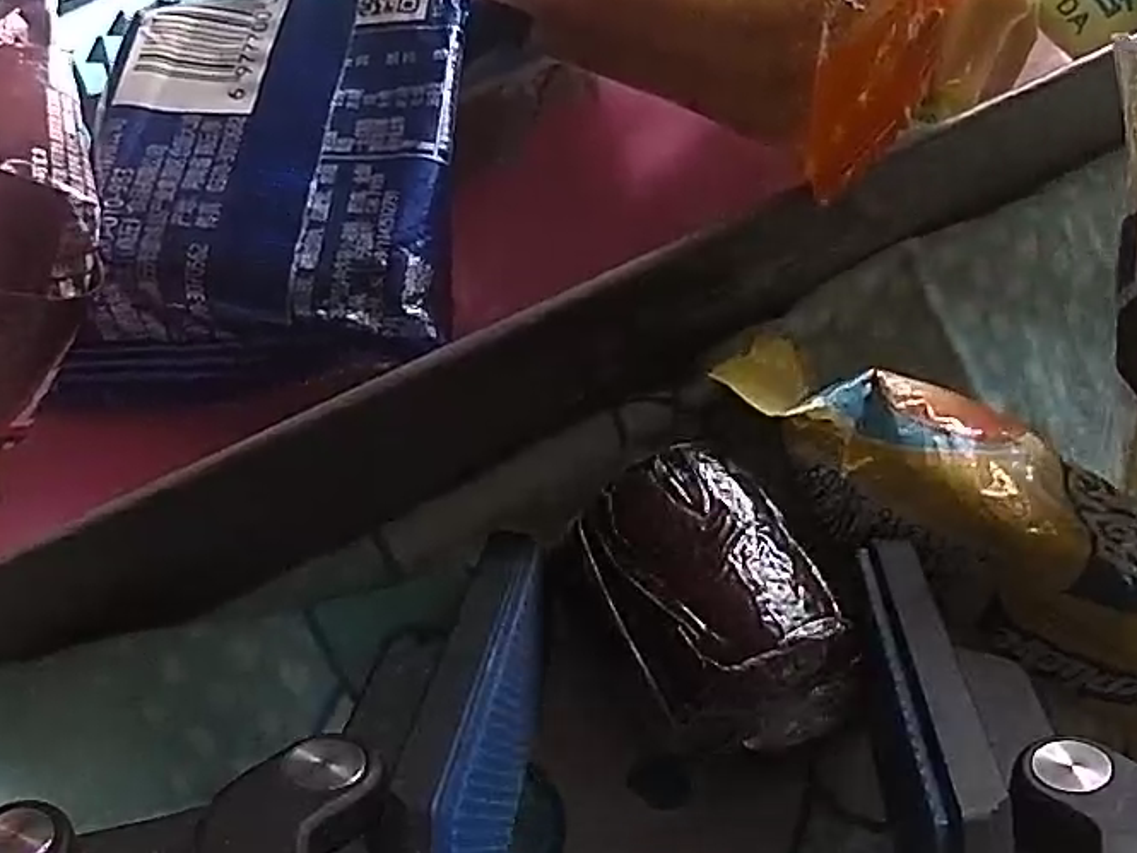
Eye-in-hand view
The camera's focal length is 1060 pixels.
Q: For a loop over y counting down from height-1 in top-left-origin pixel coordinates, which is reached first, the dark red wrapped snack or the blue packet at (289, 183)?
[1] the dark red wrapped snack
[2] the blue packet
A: 1
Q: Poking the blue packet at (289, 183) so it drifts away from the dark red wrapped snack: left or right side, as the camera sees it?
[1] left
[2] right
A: 2
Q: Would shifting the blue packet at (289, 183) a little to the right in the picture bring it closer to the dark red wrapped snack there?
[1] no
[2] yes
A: 2
